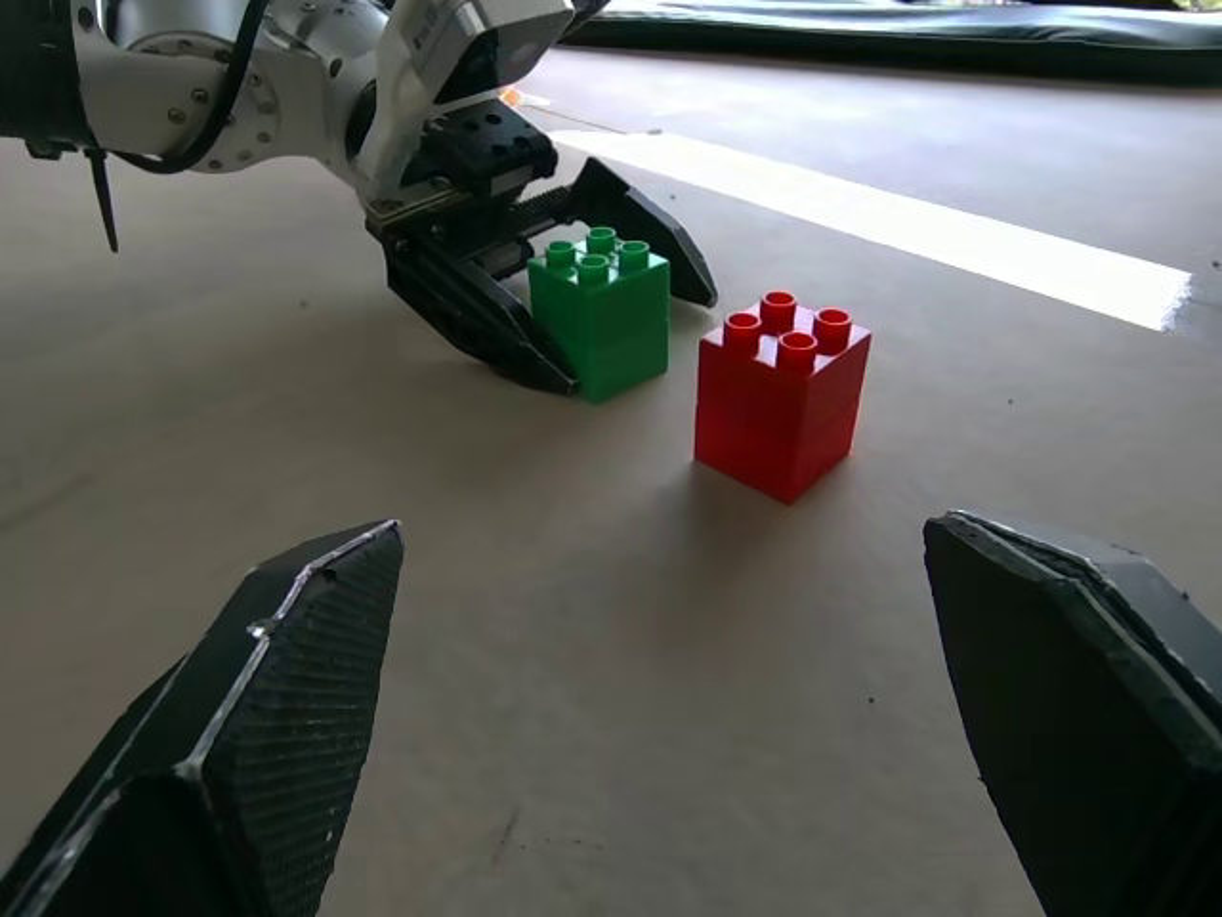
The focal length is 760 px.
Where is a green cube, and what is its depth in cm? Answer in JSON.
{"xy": [600, 291], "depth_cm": 21.4}
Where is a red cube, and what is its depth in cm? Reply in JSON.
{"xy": [783, 367], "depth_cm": 17.5}
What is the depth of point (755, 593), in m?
0.168
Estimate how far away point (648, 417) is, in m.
0.226
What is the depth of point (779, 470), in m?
0.188
